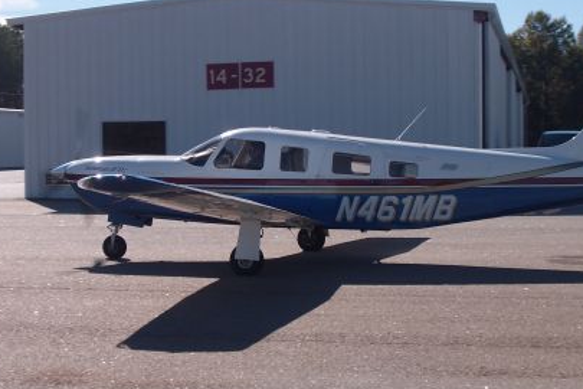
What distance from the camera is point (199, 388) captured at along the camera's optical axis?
23.7 feet

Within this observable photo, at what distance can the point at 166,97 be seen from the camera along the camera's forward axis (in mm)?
27729

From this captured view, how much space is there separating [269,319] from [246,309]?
0.64 meters

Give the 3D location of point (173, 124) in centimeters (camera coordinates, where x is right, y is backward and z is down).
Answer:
(-333, -2755, -197)

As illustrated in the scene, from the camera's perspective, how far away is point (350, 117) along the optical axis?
85.9ft

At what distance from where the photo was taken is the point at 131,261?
47.2 ft

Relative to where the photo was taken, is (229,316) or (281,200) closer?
(229,316)

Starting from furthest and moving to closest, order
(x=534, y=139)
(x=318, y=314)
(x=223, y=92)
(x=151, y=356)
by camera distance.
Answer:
(x=534, y=139)
(x=223, y=92)
(x=318, y=314)
(x=151, y=356)

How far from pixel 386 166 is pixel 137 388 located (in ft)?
23.1

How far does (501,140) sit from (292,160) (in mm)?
23912

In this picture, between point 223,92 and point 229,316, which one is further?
point 223,92

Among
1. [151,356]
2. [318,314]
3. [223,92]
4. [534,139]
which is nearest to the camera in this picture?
[151,356]

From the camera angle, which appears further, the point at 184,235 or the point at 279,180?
the point at 184,235

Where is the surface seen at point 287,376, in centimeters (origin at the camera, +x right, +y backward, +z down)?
(-3, -750, 139)

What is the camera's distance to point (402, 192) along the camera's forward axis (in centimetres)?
1344

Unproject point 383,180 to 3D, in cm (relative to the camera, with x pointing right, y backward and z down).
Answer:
(128, -1352, -19)

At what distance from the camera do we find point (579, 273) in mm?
12756

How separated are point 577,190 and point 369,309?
4.18m

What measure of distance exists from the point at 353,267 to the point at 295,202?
1218 mm

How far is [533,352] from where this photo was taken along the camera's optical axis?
8.25 meters

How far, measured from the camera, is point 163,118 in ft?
90.9

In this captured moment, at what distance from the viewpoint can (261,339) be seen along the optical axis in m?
8.90

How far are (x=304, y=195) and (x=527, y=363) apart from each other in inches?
248
